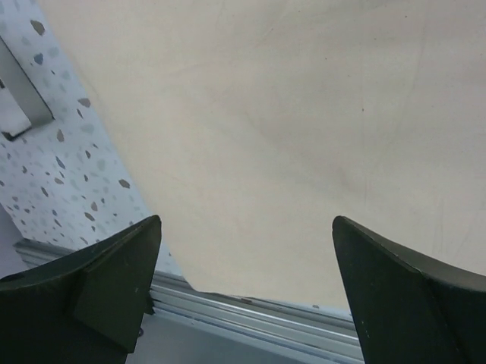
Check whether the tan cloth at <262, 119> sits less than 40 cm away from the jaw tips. Yes.
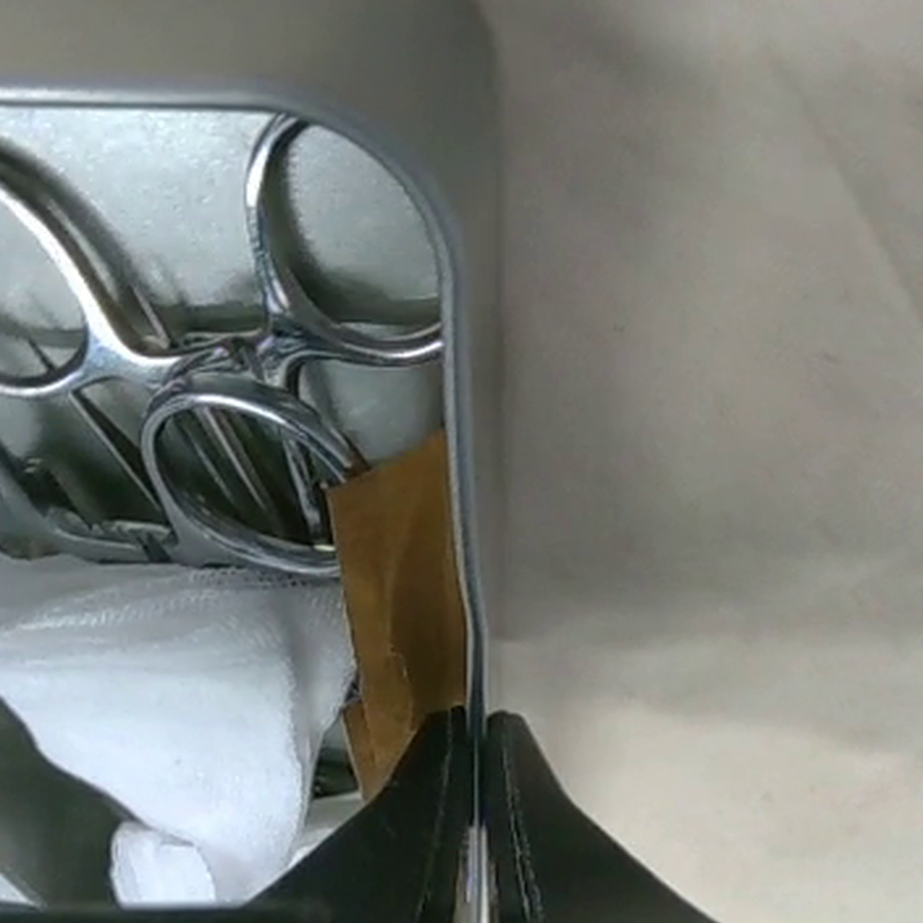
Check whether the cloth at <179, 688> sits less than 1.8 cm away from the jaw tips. No.
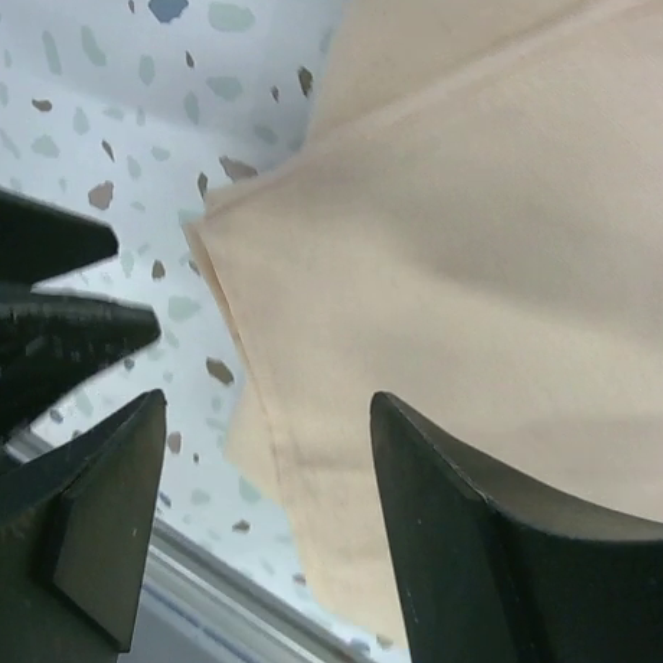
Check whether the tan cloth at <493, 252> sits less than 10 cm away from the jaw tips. Yes.
